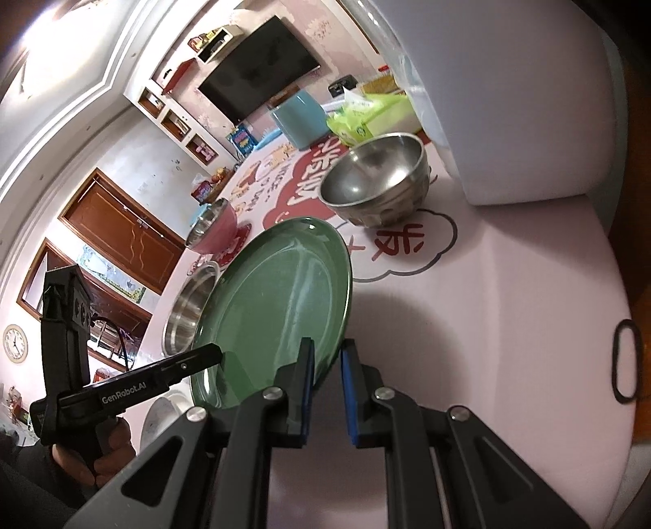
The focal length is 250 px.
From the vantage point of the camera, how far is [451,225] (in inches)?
7.64

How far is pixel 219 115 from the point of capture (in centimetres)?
199.6

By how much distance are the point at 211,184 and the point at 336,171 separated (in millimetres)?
2759

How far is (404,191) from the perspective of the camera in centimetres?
18.2

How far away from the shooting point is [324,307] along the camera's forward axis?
15.2cm

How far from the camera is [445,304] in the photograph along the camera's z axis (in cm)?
16.3

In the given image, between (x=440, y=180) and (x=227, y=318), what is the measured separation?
0.255 m

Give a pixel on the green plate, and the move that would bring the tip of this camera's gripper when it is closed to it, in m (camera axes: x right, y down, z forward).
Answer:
(281,293), offset (-0.035, -0.026, 0.056)

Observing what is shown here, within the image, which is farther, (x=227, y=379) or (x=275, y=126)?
(x=275, y=126)

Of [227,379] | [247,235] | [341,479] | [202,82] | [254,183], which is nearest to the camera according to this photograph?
[341,479]

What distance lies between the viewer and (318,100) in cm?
176.9

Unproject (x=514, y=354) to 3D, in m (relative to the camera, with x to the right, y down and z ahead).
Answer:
(0.116, 0.046, 0.116)

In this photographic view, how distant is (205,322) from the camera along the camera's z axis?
8.65 inches

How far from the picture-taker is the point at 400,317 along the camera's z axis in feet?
0.591

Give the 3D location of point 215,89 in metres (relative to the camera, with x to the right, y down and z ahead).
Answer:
(-1.066, -1.829, 1.690)

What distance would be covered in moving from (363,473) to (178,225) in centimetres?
400.8

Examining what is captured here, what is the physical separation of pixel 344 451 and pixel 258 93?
2490mm

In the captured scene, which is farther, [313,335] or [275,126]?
[275,126]
